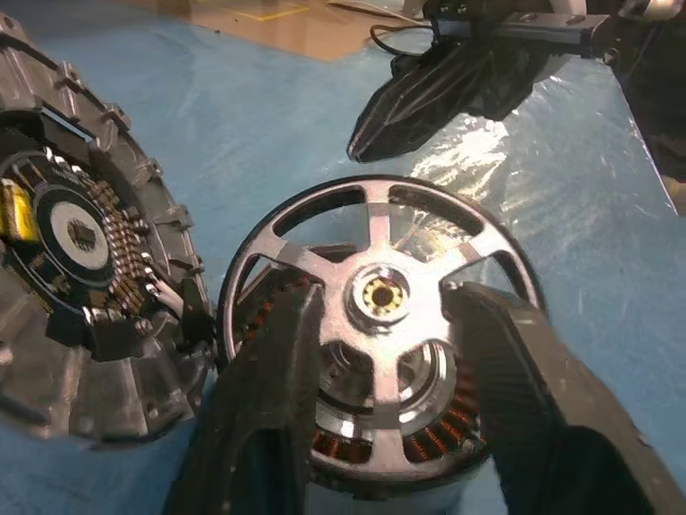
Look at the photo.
<question>If you measured straight from the spoked rotor seen at 377,295 to point 19,116 with a ruler, what would you get? A rough figure will do.</question>
<answer>9cm.</answer>
<question>What is the distance between the camera and the spoked rotor seen at 377,295? A rough figure will do.</question>
<answer>11cm.</answer>
<question>Is the distance from the camera to point 19,244 smaller than the distance from the camera to point 518,180?</question>
<answer>Yep.</answer>
<question>Camera-wise, point 288,71 or point 55,390, which is closer?</question>
<answer>Point 55,390.</answer>
<question>What depth would a depth sensor at the camera report for point 19,116? A rough figure will do.</question>
<answer>8cm.</answer>
